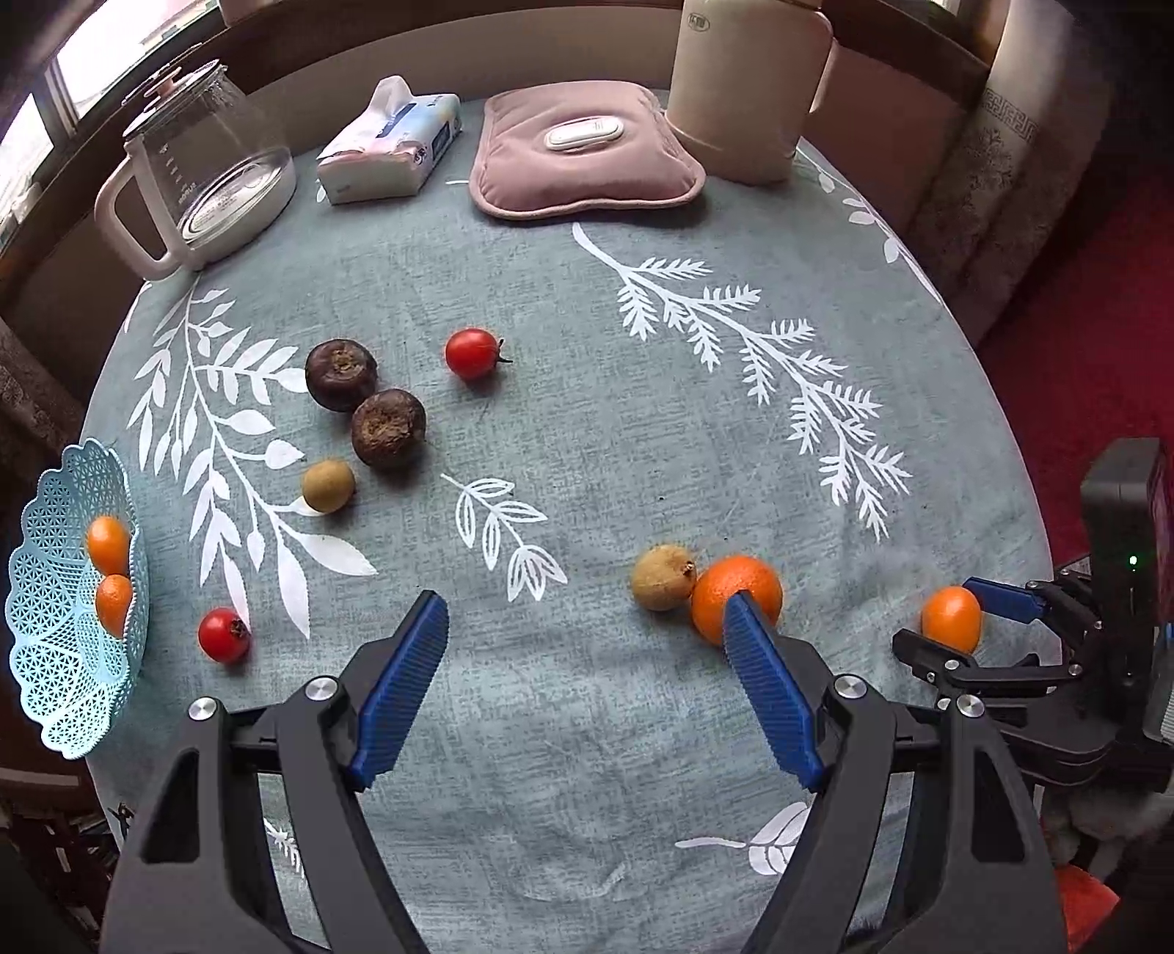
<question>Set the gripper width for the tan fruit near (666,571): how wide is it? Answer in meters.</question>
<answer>0.027</answer>
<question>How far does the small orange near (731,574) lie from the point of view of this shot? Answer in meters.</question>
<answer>0.169</answer>
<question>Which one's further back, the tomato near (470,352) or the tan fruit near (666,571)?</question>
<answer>tomato</answer>
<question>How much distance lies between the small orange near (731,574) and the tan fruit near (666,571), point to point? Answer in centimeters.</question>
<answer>2.7</answer>
